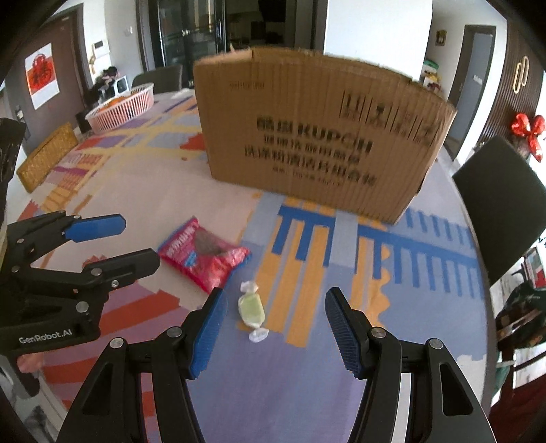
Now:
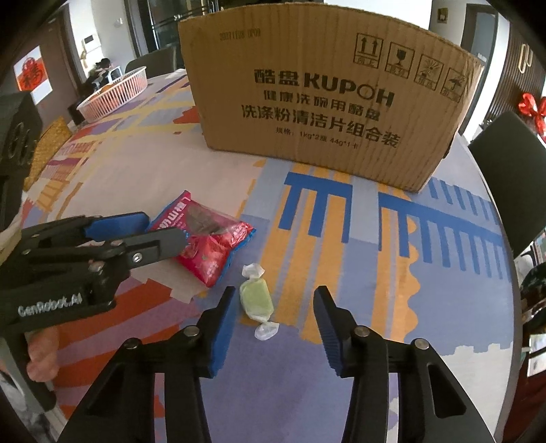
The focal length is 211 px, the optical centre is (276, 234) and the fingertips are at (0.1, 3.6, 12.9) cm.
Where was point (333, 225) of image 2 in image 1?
[316, 251]
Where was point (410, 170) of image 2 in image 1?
[386, 205]
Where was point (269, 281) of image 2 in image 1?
[262, 295]
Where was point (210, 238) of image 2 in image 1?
[215, 259]
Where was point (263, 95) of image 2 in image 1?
[263, 139]
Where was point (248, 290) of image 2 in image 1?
[245, 302]
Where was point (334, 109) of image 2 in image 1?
[322, 154]
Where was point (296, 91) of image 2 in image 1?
[291, 138]
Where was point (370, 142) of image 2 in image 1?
[351, 182]
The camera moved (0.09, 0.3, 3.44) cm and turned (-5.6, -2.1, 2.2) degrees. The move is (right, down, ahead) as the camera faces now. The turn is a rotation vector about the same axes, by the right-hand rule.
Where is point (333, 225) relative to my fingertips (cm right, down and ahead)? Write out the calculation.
Same point in image 1: (316, 251)
Lens distortion: small
Corrected for the turn = (316, 251) rotated by (5.6, 2.1, -2.2) degrees = (324, 229)
Shift in x = 324 − 333 = -9 px, too small to triangulate
Depth by eye ≈ 16.1 cm
Right of the camera ≈ 4.5 cm
Down from the camera ≈ -0.7 cm
From the fingertips = (right, down, depth) − fingertips = (4.5, -0.7, 16.1) − (0.1, 3.6, 12.9) = (4.4, -4.3, 3.2) cm
Between the fingers? no
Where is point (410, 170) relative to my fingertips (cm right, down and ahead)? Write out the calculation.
Same point in image 1: (386, 205)
Lens distortion: too large to triangulate
Depth by eye ≈ 15.2 cm
Right of the camera ≈ 11.8 cm
Down from the camera ≈ -5.7 cm
From the fingertips = (right, down, depth) − fingertips = (11.8, -5.7, 15.2) − (0.1, 3.6, 12.9) = (11.7, -9.3, 2.3) cm
Between the fingers? no
